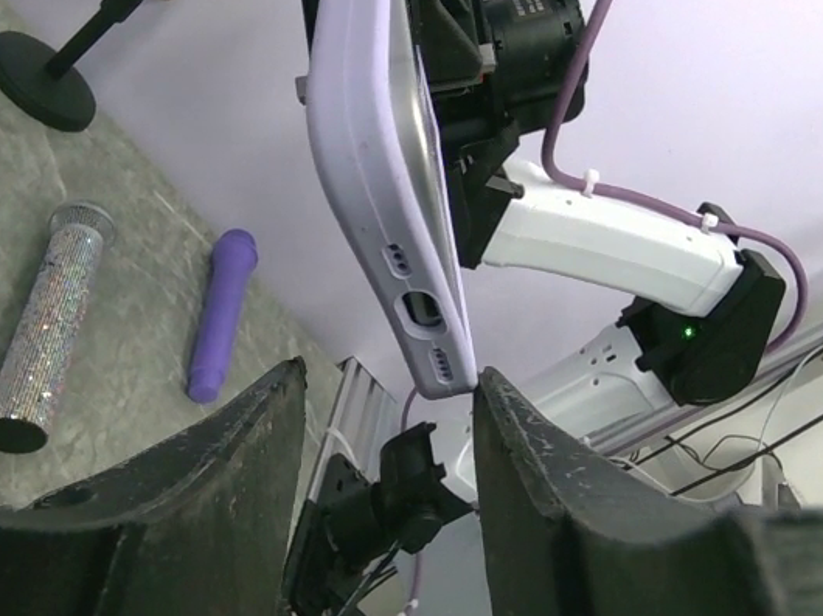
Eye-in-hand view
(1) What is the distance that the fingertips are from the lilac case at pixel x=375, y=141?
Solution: About 71 mm straight-line.
